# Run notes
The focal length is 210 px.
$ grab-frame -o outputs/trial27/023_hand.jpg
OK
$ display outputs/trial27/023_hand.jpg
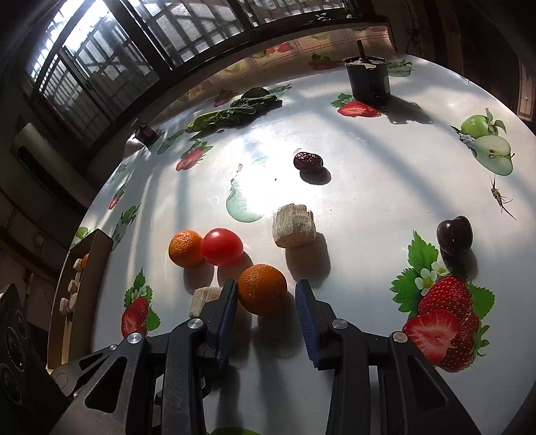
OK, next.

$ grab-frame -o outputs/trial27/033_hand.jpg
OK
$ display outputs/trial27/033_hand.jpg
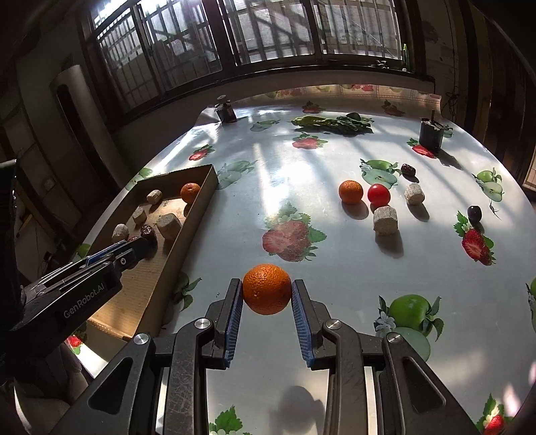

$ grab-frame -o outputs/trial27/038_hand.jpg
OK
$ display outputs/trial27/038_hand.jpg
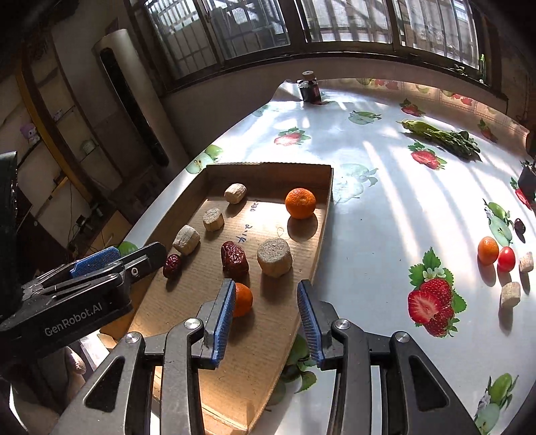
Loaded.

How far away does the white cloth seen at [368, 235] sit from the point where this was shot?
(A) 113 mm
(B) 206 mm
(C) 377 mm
B
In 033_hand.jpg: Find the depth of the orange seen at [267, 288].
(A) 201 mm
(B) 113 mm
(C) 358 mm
B
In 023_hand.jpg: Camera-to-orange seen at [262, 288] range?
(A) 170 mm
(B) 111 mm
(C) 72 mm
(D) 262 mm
B
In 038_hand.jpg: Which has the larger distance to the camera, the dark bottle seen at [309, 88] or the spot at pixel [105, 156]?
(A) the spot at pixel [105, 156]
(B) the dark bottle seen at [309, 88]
A
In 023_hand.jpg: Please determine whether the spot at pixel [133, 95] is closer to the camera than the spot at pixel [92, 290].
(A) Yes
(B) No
B
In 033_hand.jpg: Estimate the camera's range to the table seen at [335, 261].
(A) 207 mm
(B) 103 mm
A
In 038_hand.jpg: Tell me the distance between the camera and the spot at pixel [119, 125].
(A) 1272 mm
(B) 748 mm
A
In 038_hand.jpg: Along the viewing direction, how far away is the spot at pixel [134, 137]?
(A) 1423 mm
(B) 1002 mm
A
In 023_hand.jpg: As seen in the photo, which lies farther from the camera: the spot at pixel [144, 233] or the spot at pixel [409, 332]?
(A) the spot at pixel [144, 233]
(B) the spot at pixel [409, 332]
A
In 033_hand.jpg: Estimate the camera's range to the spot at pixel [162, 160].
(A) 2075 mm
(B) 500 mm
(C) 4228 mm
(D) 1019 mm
B
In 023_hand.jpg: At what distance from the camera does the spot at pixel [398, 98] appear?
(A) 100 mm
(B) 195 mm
B
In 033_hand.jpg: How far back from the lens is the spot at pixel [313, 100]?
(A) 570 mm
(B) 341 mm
A
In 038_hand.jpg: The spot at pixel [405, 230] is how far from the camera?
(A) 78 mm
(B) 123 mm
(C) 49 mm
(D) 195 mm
D
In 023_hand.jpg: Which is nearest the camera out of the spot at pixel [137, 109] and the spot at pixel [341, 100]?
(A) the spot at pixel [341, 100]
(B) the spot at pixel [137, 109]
A
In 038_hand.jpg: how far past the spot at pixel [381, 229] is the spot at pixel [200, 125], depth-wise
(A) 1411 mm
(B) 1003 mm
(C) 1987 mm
A
